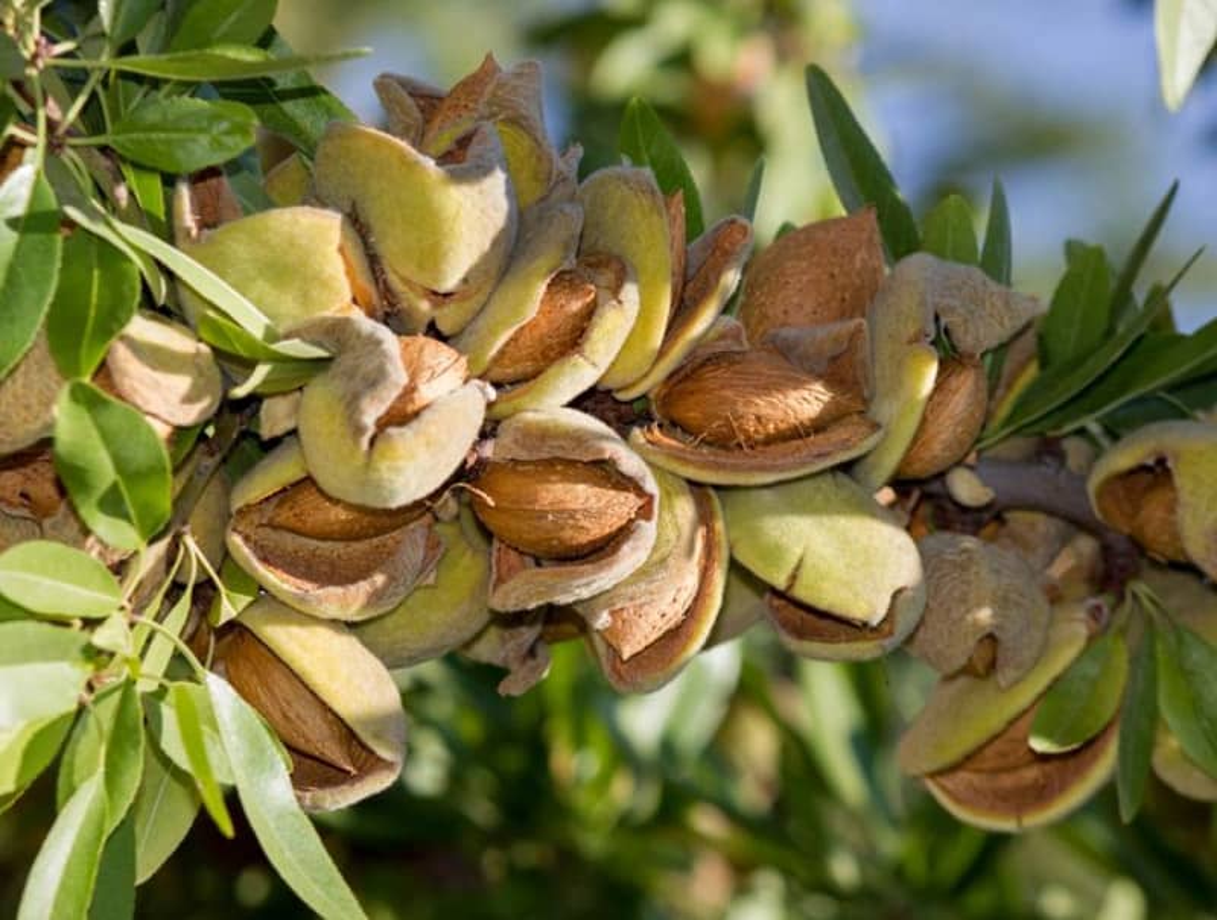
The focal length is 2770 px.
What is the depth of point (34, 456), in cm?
41.7
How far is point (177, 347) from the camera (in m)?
0.41
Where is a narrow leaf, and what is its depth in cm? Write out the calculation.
Location: (219, 63)
Endpoints: (73, 63), (365, 53)
Apparent size = √((365 - 73)² + (63 - 53)²) = 292 px
Physical size ≈ 4.3 cm
Distance from the camera = focal length · physical size / apparent size = 2770 · 4.3 / 292 = 40.8 cm
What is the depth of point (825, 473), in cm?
44.8
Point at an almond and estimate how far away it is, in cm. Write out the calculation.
Location: (752, 400)
Endpoints: (654, 397), (864, 402)
Apparent size = √((864 - 654)² + (402 - 397)²) = 210 px
Physical size ≈ 3.3 cm
Distance from the camera = focal length · physical size / apparent size = 2770 · 3.3 / 210 = 43.5 cm
